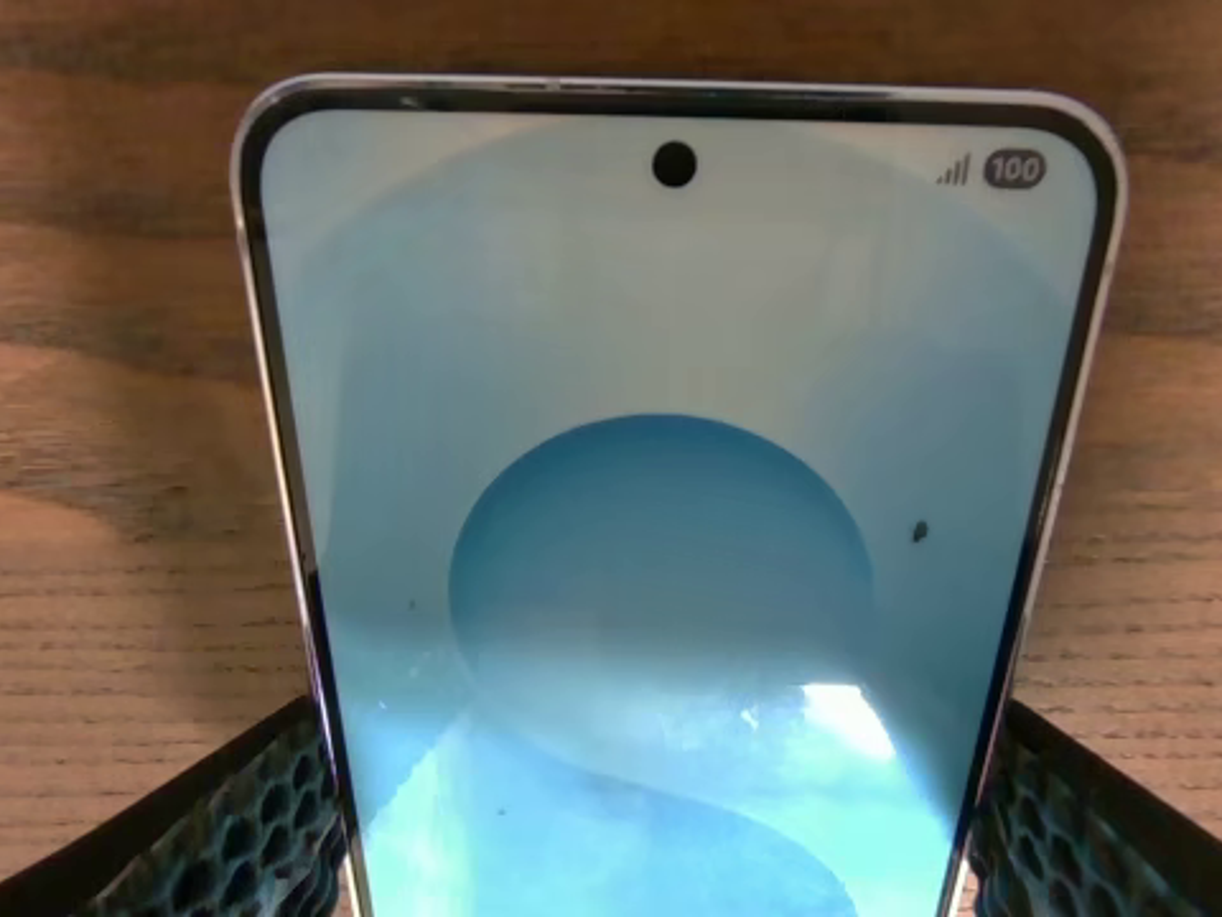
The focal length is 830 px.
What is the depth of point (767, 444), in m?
0.073
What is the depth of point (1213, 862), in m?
0.060
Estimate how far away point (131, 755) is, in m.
0.098
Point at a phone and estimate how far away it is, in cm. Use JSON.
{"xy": [678, 319], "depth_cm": 6.8}
